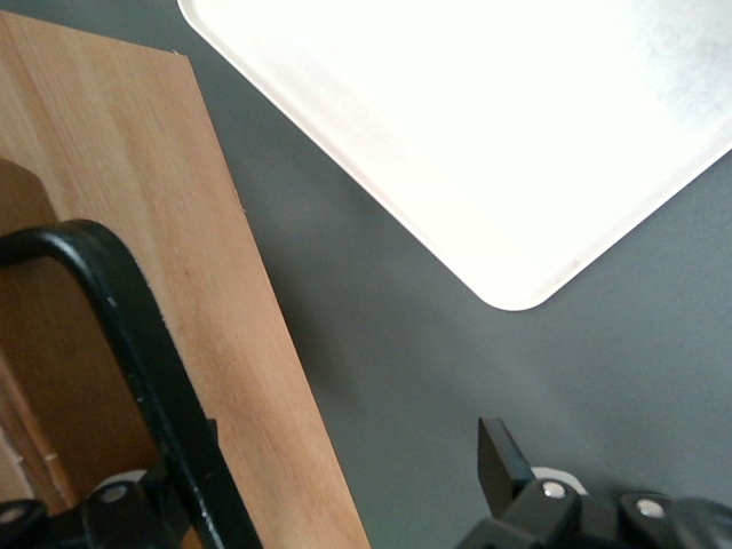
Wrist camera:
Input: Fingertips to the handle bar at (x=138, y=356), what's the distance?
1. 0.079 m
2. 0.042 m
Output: 1.
